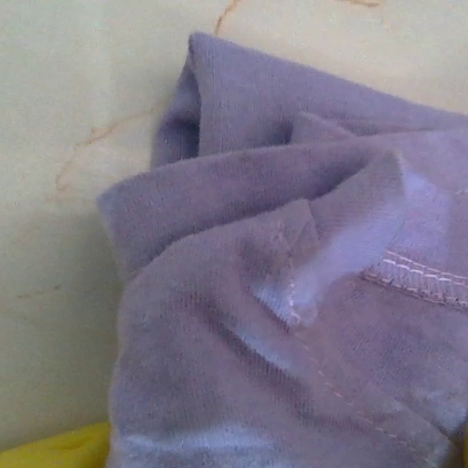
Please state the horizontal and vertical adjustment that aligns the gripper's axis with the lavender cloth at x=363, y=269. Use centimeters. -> Move the gripper 1.3 cm to the right and 3.3 cm up.
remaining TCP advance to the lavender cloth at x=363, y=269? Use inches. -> It's 0.6 in.
